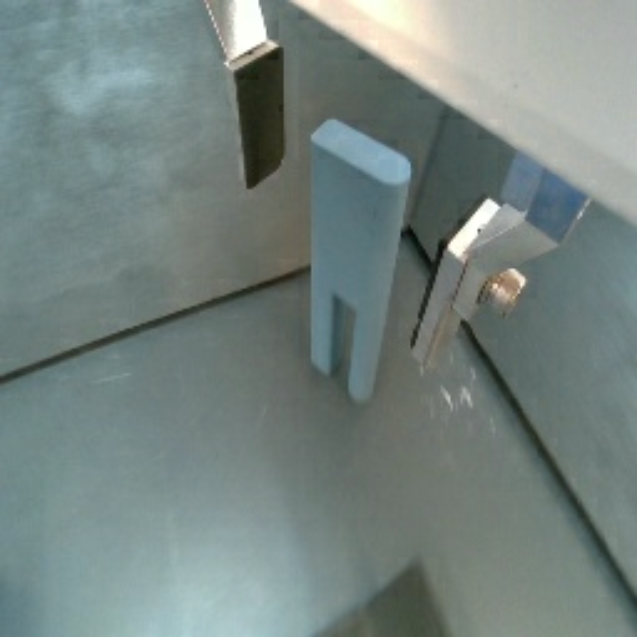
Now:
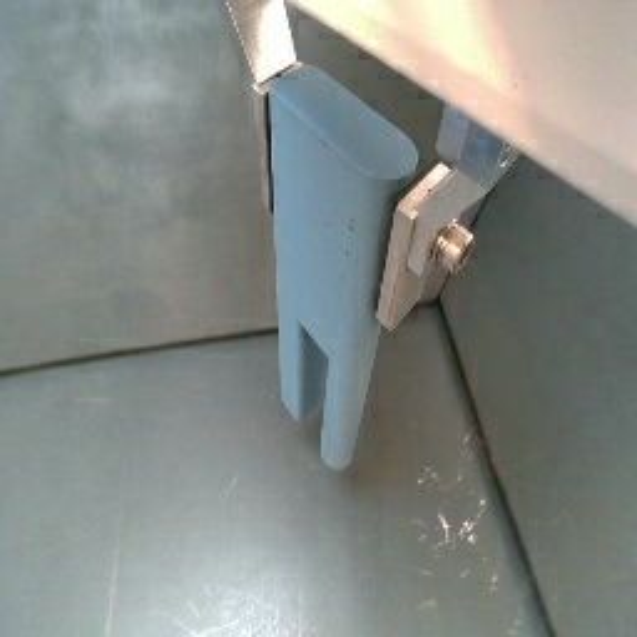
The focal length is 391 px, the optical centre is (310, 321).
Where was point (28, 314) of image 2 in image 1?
[34, 310]
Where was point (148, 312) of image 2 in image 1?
[154, 286]
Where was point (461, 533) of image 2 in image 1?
[461, 400]
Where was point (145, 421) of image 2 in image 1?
[168, 384]
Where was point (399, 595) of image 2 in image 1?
[422, 459]
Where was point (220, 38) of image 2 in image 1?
[198, 21]
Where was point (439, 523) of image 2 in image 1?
[442, 398]
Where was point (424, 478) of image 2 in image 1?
[424, 368]
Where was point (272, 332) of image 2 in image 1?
[272, 283]
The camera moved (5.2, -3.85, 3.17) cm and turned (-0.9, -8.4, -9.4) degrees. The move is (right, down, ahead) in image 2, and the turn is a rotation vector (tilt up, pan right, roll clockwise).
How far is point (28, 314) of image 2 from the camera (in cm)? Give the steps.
Same point in image 1: (34, 310)
Lens distortion: small
Corrected for the turn = (34, 310) rotated by (0.9, 8.4, 9.4) degrees = (117, 268)
Parallax in x = 117 - 28 = 89 px
Pixels from centre = 117 - 310 = -193 px
Depth = (focal length * move right - pixels from centre * move ahead) / parallax = (391 * 5.2 - (-193) * 3.17) / 89 = (2033.2 - (-611.81)) / 89 = 2645.01 / 89 = 29.7 cm
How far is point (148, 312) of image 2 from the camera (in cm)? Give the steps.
Same point in image 1: (154, 286)
Lens distortion: small, but non-square pixels can throw off triangulation
Estimated depth ~ 30.5 cm
